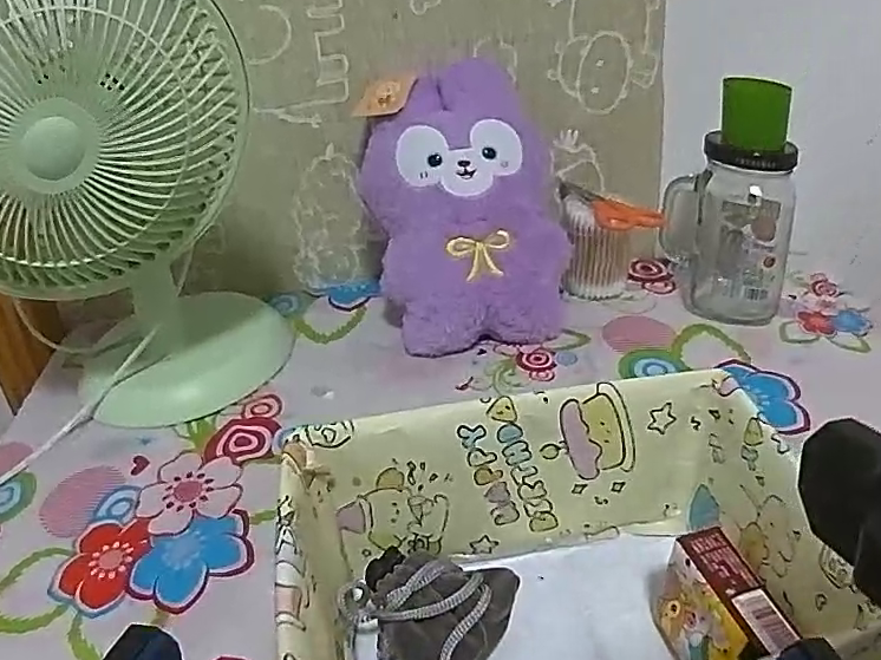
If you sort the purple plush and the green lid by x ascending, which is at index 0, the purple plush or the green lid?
the purple plush

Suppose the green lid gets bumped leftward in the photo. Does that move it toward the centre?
yes

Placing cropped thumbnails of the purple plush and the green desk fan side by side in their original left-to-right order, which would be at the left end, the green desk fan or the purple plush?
the green desk fan

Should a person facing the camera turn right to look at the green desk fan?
yes

